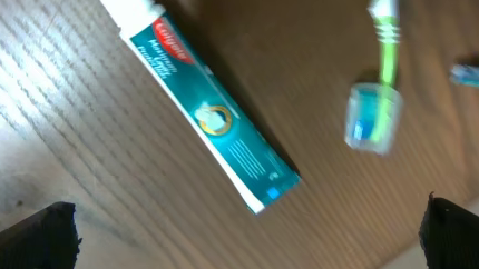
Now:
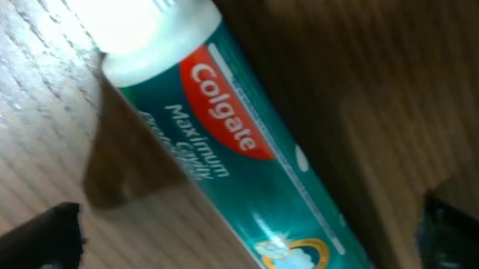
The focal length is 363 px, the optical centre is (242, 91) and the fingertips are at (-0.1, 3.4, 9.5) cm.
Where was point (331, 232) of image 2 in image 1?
[229, 105]
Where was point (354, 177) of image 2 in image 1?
[239, 86]
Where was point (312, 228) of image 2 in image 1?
[219, 100]
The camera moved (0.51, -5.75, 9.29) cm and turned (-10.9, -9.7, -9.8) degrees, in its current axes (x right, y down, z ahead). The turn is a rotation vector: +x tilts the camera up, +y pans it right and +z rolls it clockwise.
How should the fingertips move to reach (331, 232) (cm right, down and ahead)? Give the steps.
Match in image 1: (229, 105)
Lens distortion: small
With the camera's turn undone = (229, 105) rotated by (10.9, 9.7, 9.8) degrees = (295, 38)
Shift in y = 38 - 232 = -194 px
Pixels from centre = 38 - 91 = -53 px
Depth = (focal length · move down - pixels from centre · move ahead) / shift = (363 · (-5.75) - (-53) · 9.29) / (-194) = (-2087.25 - (-492.37)) / (-194) = -1594.88 / (-194) = 8.2 cm
Right of the camera = (x - centre x) · depth / focal length = (331 - 242) · 8.2 / 363 = 2.0 cm
Down from the camera = (y - centre y) · depth / focal length = (232 - 91) · 8.2 / 363 = 3.2 cm
From the fingertips = (right, down, depth) - fingertips = (2.0, 3.2, 8.2) - (-0.1, 3.4, 9.5) = (2.1, -0.2, -1.3) cm
Would the fingertips close on that exact spot? maybe
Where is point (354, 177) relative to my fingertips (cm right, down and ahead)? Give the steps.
Match in image 1: (239, 86)
Lens distortion: small
With the camera's turn undone = (239, 86) rotated by (10.9, 9.7, 9.8) degrees = (308, 20)
Shift in y = 20 - 177 = -157 px
Pixels from centre = 20 - 91 = -71 px
Depth = (focal length · move down - pixels from centre · move ahead) / shift = (363 · (-5.75) - (-71) · 9.29) / (-157) = (-2087.25 - (-659.59)) / (-157) = -1427.66 / (-157) = 9.1 cm
Right of the camera = (x - centre x) · depth / focal length = (354 - 242) · 9.1 / 363 = 2.8 cm
Down from the camera = (y - centre y) · depth / focal length = (177 - 91) · 9.1 / 363 = 2.2 cm
From the fingertips = (right, down, depth) - fingertips = (2.8, 2.2, 9.1) - (-0.1, 3.4, 9.5) = (2.9, -1.2, -0.4) cm
Would the fingertips close on that exact spot? maybe
